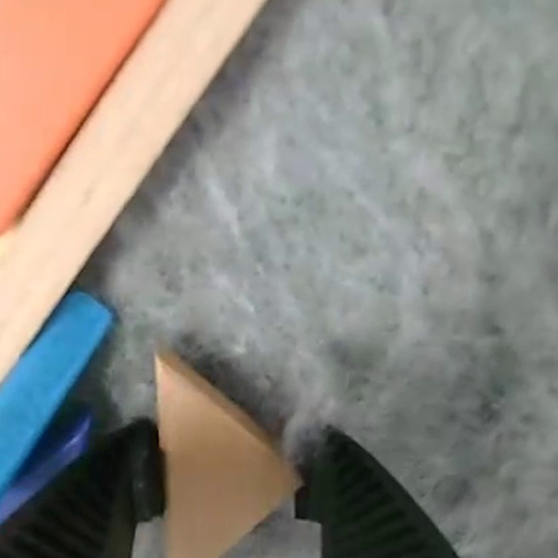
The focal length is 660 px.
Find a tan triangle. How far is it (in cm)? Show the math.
Position in the image: (206, 481)
Endpoints: (166, 475), (294, 467)
Span in the image = √((294 − 166)² + (475 − 467)²) = 128 px
Physical span ≈ 2.3 cm
Depth = focal length × physical span / span in the image = 660 × 2.3 / 128 = 11.9 cm
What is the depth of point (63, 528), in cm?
9.5
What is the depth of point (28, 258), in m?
0.099
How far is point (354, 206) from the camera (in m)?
0.106
